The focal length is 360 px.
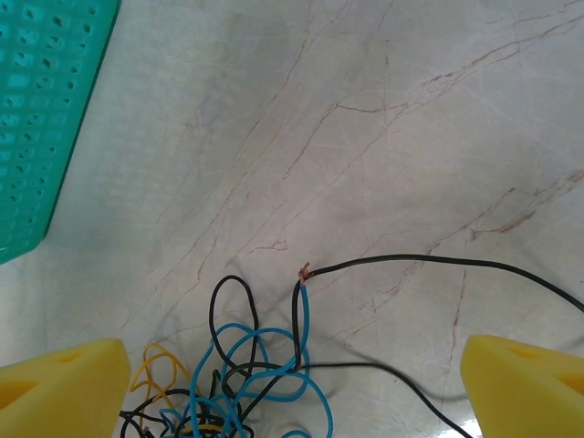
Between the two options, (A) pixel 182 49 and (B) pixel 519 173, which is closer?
(B) pixel 519 173

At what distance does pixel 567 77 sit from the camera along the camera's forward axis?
0.11 m

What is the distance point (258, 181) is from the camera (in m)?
0.16

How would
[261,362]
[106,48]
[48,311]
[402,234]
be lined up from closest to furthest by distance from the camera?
[402,234], [261,362], [106,48], [48,311]

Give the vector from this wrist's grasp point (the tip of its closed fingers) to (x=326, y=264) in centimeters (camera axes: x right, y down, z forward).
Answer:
(1.5, -1.6, 6.0)

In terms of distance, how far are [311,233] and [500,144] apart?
0.08 meters

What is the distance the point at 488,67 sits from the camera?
0.12 meters

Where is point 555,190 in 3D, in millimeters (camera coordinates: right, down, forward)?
(84, -9, 111)

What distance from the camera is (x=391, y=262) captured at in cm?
13.9

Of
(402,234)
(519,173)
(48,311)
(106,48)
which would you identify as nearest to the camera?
(519,173)

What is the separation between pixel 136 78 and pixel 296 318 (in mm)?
153

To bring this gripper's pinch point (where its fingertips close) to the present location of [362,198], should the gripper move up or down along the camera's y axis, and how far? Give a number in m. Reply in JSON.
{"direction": "up", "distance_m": 0.044}

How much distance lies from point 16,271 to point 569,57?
0.36m

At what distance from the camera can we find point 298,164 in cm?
15.3

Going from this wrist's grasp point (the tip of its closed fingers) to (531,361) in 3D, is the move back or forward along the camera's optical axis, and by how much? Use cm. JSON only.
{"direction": "back", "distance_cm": 1.9}

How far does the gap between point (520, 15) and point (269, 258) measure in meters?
0.13

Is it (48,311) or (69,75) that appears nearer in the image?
(69,75)

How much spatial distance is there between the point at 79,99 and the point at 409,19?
0.18 metres

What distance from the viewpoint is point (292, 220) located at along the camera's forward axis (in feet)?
0.52

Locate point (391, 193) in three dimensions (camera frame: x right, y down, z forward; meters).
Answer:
(0.040, -0.010, 0.136)

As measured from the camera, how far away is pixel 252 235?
0.17m

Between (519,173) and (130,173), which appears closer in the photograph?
(519,173)

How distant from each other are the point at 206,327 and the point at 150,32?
0.519ft

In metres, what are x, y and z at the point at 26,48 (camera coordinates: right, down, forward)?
(-0.119, -0.078, 0.161)

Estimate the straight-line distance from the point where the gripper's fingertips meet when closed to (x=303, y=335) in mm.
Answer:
69

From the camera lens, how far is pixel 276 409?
0.17 metres

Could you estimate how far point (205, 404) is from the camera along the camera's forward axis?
0.19 m
